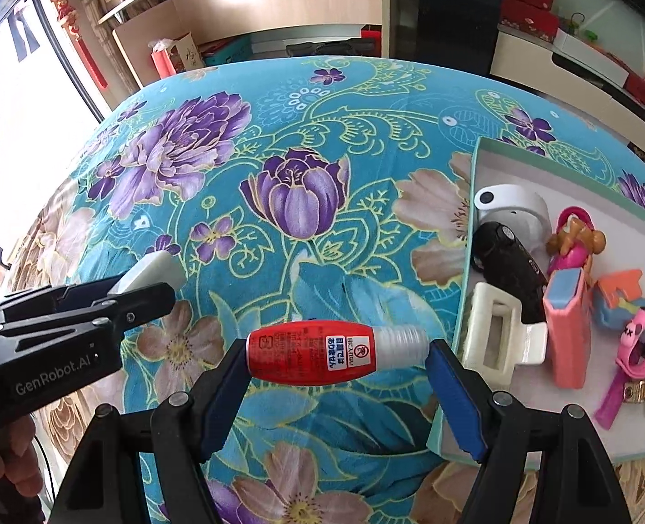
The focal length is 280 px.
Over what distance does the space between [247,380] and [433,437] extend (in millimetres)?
93

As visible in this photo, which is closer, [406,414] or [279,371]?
[279,371]

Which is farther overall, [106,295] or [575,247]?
[106,295]

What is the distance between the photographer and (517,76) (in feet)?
2.564

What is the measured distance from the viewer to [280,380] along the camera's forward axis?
105 mm

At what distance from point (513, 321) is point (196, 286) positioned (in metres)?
0.204

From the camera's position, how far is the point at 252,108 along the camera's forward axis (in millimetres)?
282

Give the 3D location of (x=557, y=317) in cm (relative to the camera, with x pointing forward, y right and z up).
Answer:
(9.4, 11.0, -2.6)

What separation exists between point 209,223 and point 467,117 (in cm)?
26.8

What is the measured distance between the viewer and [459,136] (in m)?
0.222

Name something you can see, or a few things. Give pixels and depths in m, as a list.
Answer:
- small red bottle (311, 351): 0.104 m
- white hair clip (497, 339): 0.123 m
- teal box (470, 248): 0.141 m
- pink case (566, 316): 0.090 m
- black remote (512, 267): 0.136 m

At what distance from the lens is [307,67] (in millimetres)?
304

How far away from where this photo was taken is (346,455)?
12.5cm

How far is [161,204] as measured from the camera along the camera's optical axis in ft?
0.757

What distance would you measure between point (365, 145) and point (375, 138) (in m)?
0.013

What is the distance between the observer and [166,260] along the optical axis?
15.4cm

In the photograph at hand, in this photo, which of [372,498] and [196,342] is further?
[196,342]

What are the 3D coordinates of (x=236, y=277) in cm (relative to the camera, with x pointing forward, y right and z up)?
(18.5, -5.9, -1.0)
